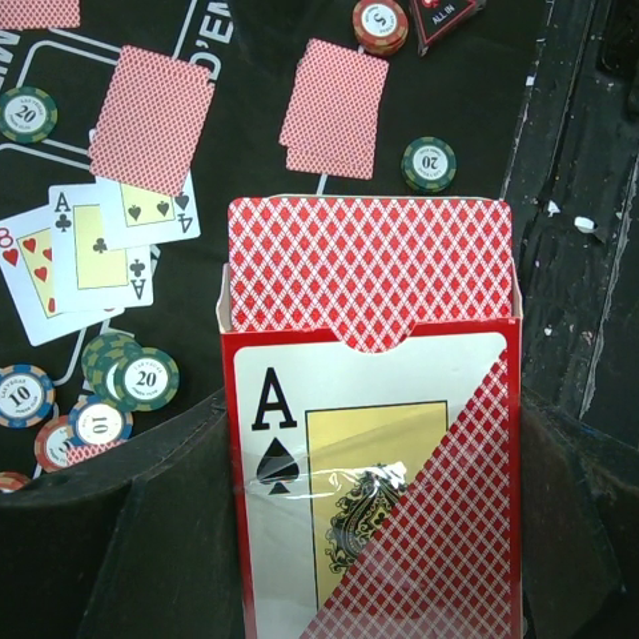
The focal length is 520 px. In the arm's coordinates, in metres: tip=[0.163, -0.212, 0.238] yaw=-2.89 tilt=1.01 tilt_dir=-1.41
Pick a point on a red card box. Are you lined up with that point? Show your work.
Red card box: at (434, 573)
Where the gripper would land, going straight down: (381, 387)
Gap right in the picture: about -0.007 m, after correcting for the viewing angle (in raw pixels, the point is right of the landing spot)
Gap up in the picture: about -0.020 m
Picture right, in the arm's axes = (cos(yaw), sin(yaw)) = (cos(-2.89), sin(-2.89)) = (-0.969, -0.249)
Picture up, in the arm's axes = (-sin(yaw), cos(yaw)) = (0.249, -0.969)
Move = gap right * picture right + gap up * picture up = -0.007 * (-0.969, -0.249) + (-0.020) * (0.249, -0.969) = (0.002, 0.021) m
Goal = tip + move = (0.163, -0.212) + (0.002, 0.021) = (0.165, -0.191) m
Distance to move = sqrt(0.002^2 + 0.021^2) = 0.021 m
Lined up (within 0.02 m)? 0.021 >= 0.02, so no
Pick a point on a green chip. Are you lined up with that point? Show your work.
Green chip: at (27, 109)
Where the gripper would land, going straight down: (381, 387)
Gap right in the picture: about -0.217 m
Gap up in the picture: about 0.188 m
Picture right, in the arm's axes = (cos(yaw), sin(yaw)) = (cos(-2.89), sin(-2.89)) = (-0.969, -0.249)
Picture up, in the arm's axes = (-sin(yaw), cos(yaw)) = (0.249, -0.969)
Move = gap right * picture right + gap up * picture up = -0.217 * (-0.969, -0.249) + 0.188 * (0.249, -0.969) = (0.257, -0.128) m
Goal = tip + move = (0.163, -0.212) + (0.257, -0.128) = (0.420, -0.340) m
Distance to move = sqrt(0.257^2 + (-0.128)^2) = 0.287 m
Lined up (within 0.02 m)? 0.287 >= 0.02, so no
